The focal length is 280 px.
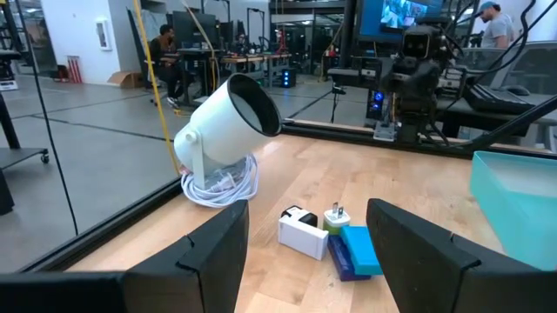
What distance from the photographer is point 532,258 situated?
0.318 meters

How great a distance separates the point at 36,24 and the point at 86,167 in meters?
5.131

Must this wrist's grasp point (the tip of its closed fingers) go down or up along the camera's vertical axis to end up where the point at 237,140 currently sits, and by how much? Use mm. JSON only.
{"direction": "up", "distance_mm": 46}

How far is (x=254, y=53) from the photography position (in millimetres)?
5215

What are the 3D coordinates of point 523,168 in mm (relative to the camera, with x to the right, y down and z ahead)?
(434, 15, 499)

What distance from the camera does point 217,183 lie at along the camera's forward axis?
440 millimetres

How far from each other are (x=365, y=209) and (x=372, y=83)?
10.12 inches

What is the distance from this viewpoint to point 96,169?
2.539 meters

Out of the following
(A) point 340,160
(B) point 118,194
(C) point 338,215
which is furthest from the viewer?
(B) point 118,194

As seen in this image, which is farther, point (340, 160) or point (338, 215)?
point (340, 160)

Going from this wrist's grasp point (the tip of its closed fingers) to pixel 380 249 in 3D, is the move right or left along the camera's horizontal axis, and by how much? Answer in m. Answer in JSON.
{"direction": "right", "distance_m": 0.023}

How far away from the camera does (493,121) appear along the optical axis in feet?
2.713

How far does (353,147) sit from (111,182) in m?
2.259

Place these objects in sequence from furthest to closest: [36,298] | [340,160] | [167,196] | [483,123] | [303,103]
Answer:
[303,103] > [483,123] > [340,160] > [167,196] > [36,298]

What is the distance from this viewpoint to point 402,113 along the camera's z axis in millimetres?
696

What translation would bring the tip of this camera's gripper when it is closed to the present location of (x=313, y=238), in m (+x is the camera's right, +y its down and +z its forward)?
(0.029, 0.074, 0.222)

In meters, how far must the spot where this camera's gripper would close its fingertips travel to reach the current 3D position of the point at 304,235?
0.239

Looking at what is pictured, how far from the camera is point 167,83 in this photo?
4878mm

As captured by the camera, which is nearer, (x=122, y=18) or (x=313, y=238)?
(x=313, y=238)

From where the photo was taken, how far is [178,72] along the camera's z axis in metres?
4.736

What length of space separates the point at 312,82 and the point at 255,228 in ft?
18.972

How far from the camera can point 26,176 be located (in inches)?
93.94

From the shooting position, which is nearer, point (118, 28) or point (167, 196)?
point (167, 196)

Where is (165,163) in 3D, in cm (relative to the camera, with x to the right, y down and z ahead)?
(-110.8, 3.2, 271.1)

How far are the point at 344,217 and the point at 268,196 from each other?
15.5 centimetres

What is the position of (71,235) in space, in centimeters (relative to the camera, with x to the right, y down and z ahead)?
(-125.4, 45.3, 167.4)

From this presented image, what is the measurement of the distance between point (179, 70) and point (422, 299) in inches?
203.81
